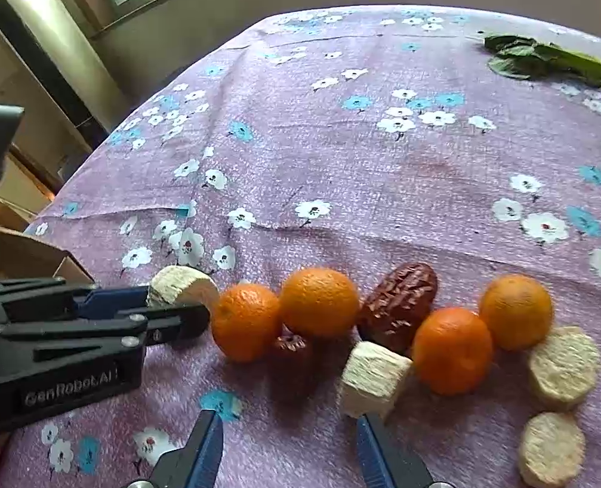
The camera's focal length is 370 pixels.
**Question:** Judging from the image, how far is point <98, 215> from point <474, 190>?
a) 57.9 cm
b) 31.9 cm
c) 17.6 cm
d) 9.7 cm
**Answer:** b

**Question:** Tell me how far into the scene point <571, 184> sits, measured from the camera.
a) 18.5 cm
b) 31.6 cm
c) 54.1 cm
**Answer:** a

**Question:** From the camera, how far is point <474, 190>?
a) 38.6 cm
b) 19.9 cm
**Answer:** b

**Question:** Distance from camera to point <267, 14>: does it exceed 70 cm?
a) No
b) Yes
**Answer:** b

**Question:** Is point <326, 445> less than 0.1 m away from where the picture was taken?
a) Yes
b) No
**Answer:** b

